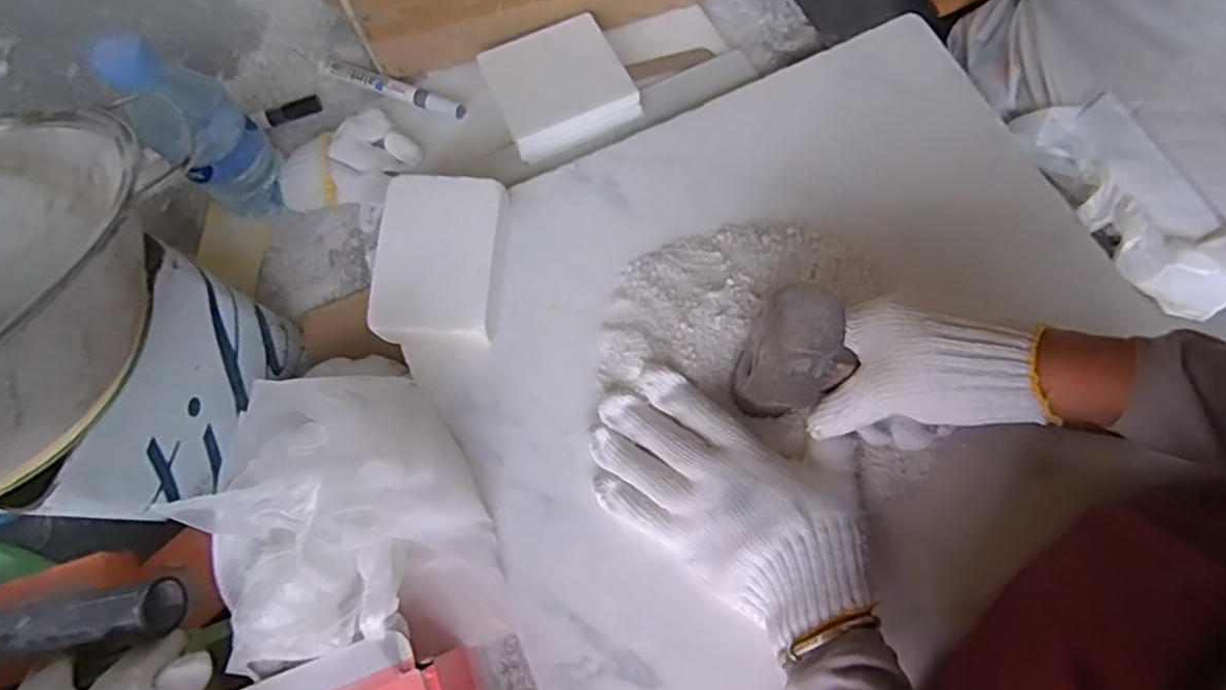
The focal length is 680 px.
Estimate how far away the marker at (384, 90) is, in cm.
56.3
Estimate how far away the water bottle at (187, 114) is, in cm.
47.6
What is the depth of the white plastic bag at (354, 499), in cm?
36.9
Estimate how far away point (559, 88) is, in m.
0.523
